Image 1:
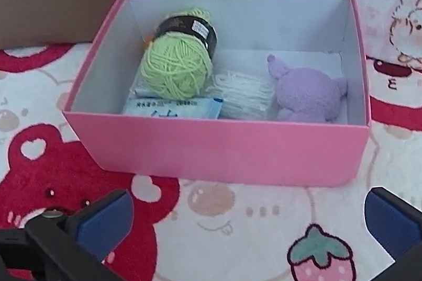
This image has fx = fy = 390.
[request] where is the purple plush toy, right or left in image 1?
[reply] Right.
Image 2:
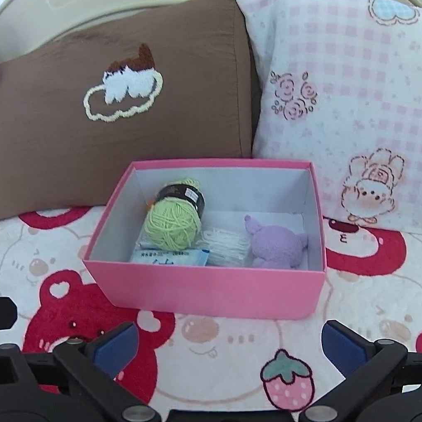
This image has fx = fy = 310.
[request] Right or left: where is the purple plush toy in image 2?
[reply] Right.
